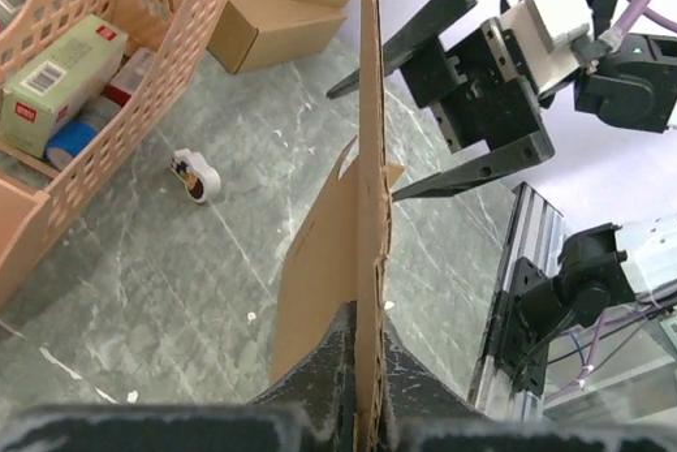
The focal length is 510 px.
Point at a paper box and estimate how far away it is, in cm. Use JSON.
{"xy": [72, 72], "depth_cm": 36.3}
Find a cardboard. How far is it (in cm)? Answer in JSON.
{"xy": [264, 28], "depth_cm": 53.3}
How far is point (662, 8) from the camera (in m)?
0.65
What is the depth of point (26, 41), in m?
0.35
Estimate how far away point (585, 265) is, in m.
0.53
